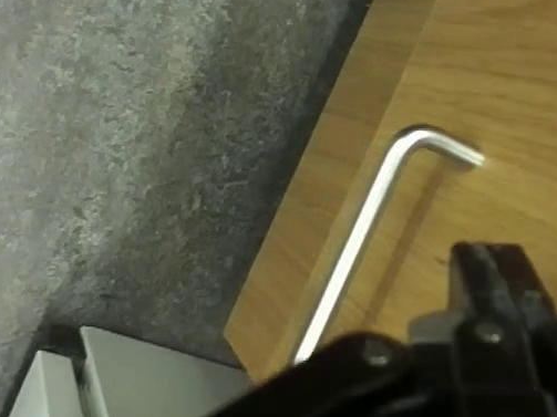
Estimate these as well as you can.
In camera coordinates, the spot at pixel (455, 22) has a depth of 302 millimetres.
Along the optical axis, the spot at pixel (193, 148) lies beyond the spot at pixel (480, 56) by 746 millimetres.
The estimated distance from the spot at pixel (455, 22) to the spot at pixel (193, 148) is 745 millimetres.
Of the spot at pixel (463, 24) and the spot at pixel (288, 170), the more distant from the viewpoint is the spot at pixel (288, 170).
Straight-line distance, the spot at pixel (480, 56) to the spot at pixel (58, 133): 772 millimetres.
